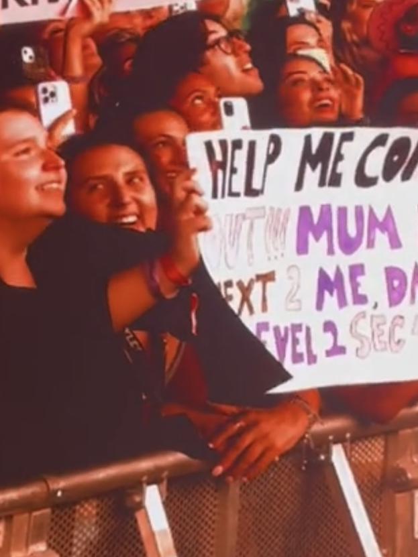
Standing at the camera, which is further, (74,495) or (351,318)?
(351,318)

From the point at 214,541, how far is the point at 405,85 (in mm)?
863

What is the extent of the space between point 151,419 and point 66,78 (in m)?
0.53

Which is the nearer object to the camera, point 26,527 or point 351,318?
point 26,527

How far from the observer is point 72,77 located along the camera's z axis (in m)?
1.98

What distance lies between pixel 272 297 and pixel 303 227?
137 mm

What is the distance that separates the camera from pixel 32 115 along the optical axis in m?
1.93

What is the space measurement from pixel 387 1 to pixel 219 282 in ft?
2.03

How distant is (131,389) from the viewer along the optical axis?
204cm

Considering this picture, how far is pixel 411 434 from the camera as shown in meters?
2.38

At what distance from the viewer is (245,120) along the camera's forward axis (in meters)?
2.17

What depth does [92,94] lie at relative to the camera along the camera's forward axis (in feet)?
6.59

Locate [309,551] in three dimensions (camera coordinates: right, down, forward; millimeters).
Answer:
(171, 466, 2283)

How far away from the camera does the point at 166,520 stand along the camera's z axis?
2057mm

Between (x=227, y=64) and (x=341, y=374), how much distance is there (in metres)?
0.57

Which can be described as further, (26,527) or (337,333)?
(337,333)

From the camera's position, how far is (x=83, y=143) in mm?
1991

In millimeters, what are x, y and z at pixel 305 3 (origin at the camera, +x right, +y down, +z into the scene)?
(163, -463, 2256)

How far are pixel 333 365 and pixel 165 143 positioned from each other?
51 centimetres

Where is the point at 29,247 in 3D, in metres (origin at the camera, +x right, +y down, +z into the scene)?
(-0.26, -0.04, 1.93)

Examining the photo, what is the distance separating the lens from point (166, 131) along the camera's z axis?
2078mm
